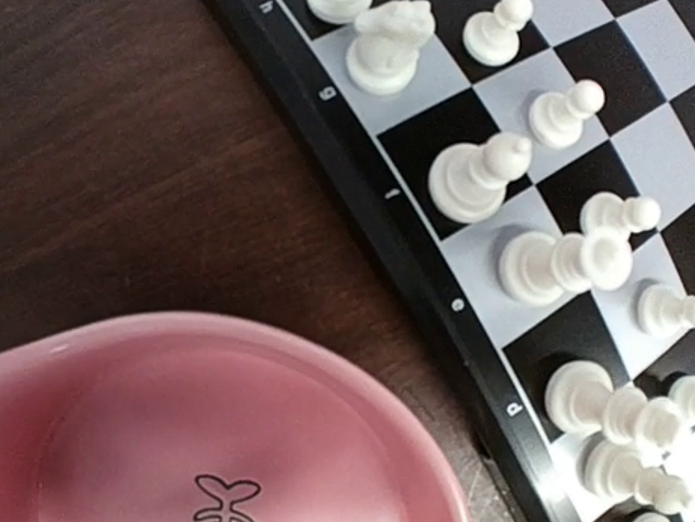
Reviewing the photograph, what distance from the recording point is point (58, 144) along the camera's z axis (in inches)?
5.35

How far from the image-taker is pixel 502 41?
12.7cm

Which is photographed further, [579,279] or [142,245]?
[142,245]

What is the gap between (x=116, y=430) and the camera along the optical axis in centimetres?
12.1

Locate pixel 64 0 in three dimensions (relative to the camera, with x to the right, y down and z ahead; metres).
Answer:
(-0.095, -0.091, 0.140)

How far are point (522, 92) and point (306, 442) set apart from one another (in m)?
0.112

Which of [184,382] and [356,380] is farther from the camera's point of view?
[184,382]

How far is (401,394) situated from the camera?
13.7cm

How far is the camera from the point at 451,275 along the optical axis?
126 mm

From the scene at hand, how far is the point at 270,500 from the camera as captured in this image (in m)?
0.124

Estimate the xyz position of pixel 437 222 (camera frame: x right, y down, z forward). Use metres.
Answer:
(0.023, -0.010, 0.127)

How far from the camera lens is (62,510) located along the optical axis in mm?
117

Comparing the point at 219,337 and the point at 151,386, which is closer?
the point at 219,337

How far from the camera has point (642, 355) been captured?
0.130m

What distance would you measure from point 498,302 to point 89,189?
0.392 feet

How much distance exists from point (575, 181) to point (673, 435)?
2.93 inches

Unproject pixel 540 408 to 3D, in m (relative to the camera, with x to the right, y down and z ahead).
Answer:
(0.052, 0.039, 0.126)

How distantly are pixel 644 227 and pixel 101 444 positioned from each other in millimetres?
152

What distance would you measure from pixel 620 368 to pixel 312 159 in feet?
0.343

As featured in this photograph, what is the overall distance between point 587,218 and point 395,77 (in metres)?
0.063

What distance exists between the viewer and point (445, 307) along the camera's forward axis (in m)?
0.126
